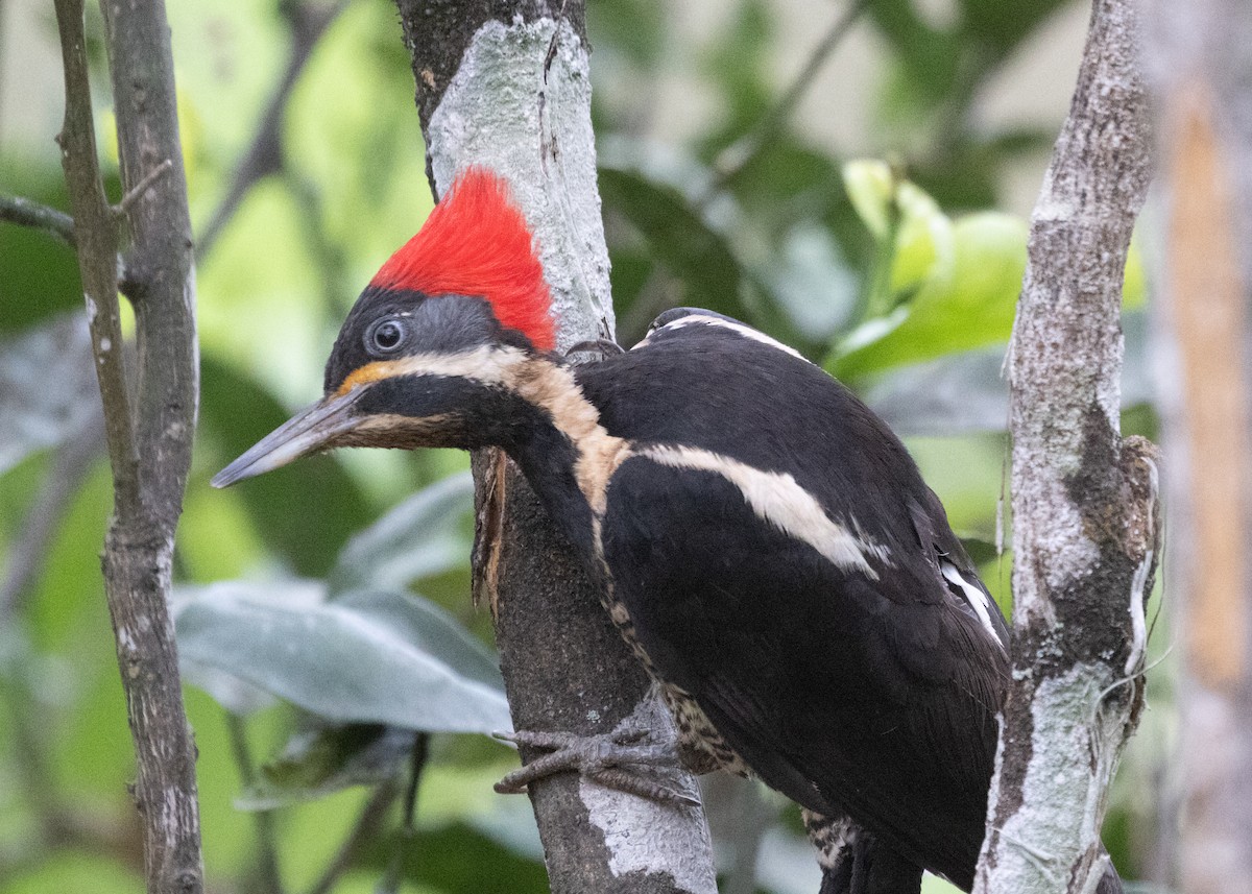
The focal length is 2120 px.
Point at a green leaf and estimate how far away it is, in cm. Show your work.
Location: (350, 655)
Edge pixels: (176, 618), (502, 693)
Size in the image = √((502 − 176)² + (693 − 618)²) = 335 px
Actual size ≈ 7.5 cm
Depth = focal length × actual size / size in the image = 2120 × 7.5 / 335 = 47.5 cm
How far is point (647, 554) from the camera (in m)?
0.43
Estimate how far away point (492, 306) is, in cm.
45.2
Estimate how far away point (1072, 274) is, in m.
0.34
